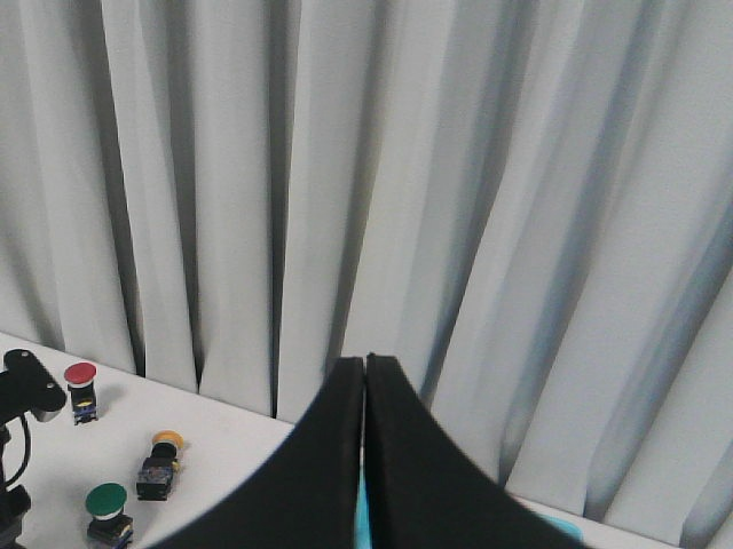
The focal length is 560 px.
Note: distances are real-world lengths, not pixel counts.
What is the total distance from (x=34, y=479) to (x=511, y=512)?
0.760 meters

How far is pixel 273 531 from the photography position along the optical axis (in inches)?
2.29

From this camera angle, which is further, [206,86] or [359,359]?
[206,86]

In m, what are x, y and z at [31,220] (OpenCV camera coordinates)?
(-0.464, -0.058, 0.798)

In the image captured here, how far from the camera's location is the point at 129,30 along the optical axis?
599 millimetres

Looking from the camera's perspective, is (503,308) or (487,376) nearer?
(503,308)

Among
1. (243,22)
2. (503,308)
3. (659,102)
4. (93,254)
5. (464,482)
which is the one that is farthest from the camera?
(93,254)

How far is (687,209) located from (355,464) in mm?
526

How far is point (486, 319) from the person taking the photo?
24.11 inches

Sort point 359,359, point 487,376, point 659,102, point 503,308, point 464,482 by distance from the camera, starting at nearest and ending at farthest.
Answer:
point 464,482 < point 359,359 < point 659,102 < point 503,308 < point 487,376

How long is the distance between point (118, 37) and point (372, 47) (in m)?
0.274

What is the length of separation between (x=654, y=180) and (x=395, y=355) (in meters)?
0.328

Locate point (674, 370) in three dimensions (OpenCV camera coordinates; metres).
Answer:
(0.337, 0.118, 0.617)

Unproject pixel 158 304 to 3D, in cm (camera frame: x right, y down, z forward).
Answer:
(-27.3, 5.8, 75.7)

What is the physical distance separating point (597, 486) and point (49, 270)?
0.809 metres

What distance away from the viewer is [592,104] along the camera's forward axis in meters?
0.519

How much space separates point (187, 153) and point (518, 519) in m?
0.691

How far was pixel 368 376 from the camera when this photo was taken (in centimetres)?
10.2

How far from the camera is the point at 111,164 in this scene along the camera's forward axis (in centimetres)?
71.6

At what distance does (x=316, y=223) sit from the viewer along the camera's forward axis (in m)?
0.631

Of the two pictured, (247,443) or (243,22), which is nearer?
(243,22)

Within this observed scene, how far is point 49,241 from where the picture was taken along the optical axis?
799 mm

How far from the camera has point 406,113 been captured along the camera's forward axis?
0.548m
